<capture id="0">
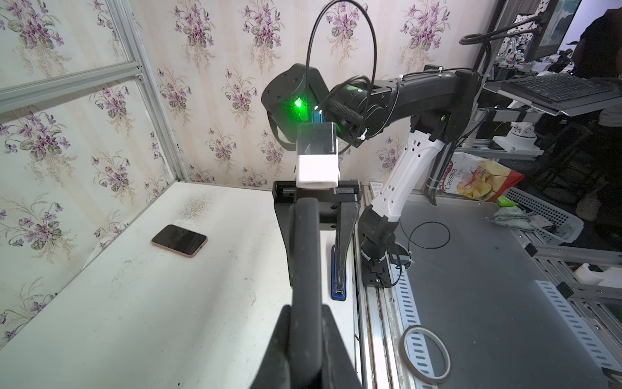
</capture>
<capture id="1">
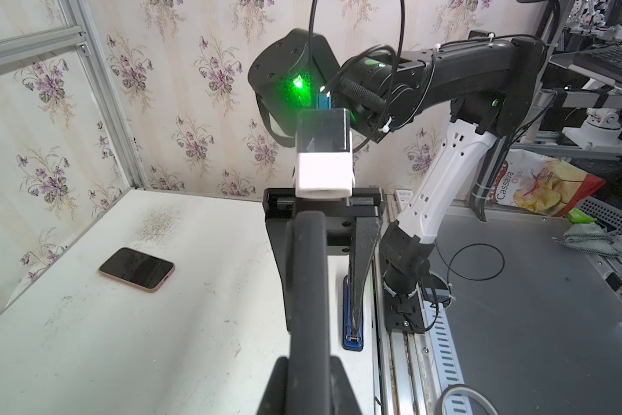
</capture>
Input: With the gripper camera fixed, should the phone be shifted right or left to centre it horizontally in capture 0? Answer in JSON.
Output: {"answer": "right"}
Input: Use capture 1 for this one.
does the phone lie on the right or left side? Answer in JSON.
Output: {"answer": "left"}
